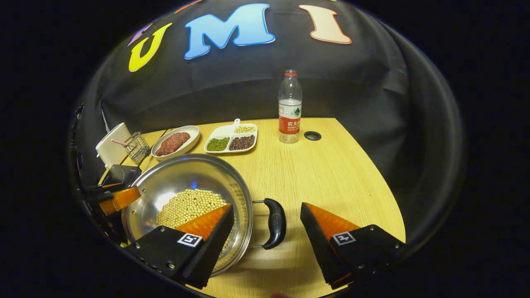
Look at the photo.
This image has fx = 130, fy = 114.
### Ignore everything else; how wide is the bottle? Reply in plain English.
A gripper closing on the bottle needs an opening of about 5.5 centimeters.

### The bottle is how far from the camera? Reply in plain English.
The scene depth at the bottle is 28.1 centimeters.

